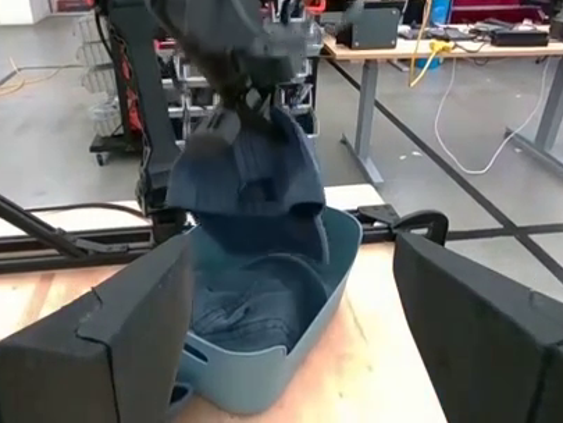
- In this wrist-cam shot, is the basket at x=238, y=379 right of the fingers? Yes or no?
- No
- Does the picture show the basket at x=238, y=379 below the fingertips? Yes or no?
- Yes.
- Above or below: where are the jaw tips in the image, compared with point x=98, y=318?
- Above.
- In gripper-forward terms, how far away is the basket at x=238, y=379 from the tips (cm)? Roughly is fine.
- About 24 cm.
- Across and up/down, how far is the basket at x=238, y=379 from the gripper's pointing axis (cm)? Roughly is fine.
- Left 2 cm, down 28 cm.
